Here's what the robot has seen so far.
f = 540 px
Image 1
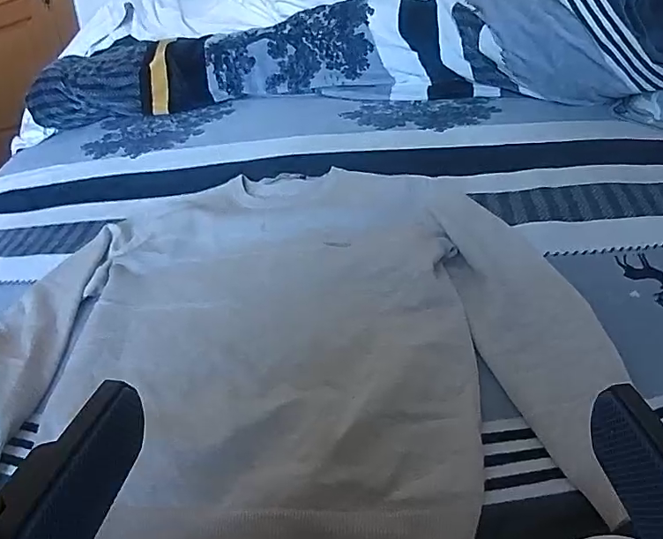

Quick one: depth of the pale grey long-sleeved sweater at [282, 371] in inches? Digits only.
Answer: 20.5
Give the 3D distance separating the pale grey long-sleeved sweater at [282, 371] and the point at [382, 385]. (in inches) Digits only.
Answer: 3.9
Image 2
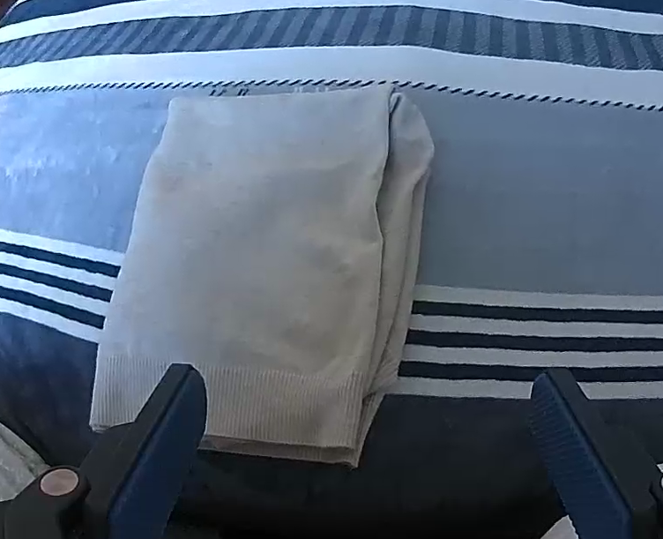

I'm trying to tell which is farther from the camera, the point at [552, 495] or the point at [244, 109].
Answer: point at [244, 109]
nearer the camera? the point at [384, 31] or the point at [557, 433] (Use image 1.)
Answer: point at [557, 433]
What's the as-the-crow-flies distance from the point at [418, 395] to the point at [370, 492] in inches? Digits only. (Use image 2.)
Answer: 2.9
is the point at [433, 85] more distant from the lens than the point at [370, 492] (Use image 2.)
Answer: yes
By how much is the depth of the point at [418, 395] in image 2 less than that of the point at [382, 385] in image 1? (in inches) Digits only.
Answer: 5.5
